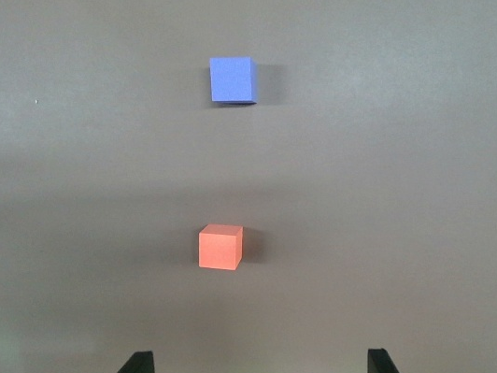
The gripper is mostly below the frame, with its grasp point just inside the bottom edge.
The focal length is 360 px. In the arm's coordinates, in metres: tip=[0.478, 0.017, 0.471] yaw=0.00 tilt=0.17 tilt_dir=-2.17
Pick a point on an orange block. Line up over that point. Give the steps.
Orange block: pixel (220, 241)
Where the gripper would land: (302, 188)
Error right in the picture ~ -0.134 m
Error up in the picture ~ -0.078 m
Picture right, in the arm's axes = (cos(yaw), sin(yaw)) = (cos(0.00), sin(0.00)) = (1.000, 0.000)
Picture up, in the arm's axes = (-sin(yaw), cos(yaw)) = (0.000, 1.000)
Move = error right * picture right + error up * picture up = -0.134 * (1.000, 0.000) + (-0.078) * (0.000, 1.000) = (-0.134, -0.078) m
Goal = tip + move = (0.478, 0.017) + (-0.134, -0.078) = (0.344, -0.061) m
Length of the move = sqrt((-0.134)**2 + (-0.078)**2) = 0.155 m
Already lined up (within 0.02 m)? 0.155 >= 0.02, so no
